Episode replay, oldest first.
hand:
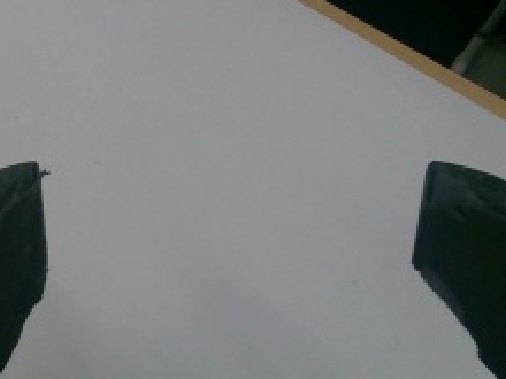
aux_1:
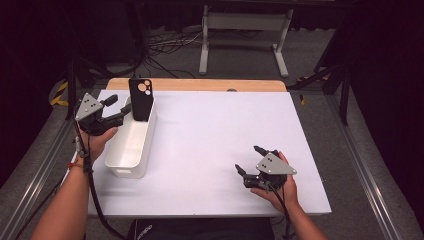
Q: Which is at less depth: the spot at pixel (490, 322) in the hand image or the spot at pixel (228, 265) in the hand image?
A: The spot at pixel (490, 322) in the hand image
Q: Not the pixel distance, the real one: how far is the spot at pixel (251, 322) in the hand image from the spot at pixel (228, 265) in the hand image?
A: ~0.026 m
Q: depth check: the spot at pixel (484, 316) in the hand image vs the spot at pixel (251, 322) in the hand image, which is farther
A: The spot at pixel (251, 322) in the hand image
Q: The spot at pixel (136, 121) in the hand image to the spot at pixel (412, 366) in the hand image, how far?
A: ~0.168 m
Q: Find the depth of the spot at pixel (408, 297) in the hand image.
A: ~0.234 m
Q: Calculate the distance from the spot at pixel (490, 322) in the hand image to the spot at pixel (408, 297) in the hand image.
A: ~0.154 m
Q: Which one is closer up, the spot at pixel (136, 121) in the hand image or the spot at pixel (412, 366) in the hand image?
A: The spot at pixel (412, 366) in the hand image
